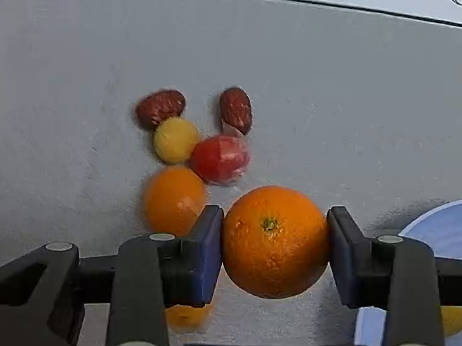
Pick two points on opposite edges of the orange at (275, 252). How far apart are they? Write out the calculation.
Actual size ≈ 3.5 cm
Endpoints: (275, 185), (275, 299)
Size in the image = 299 - 185 = 114 px
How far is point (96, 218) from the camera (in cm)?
24.8
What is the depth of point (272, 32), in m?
0.371
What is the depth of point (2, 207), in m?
0.237
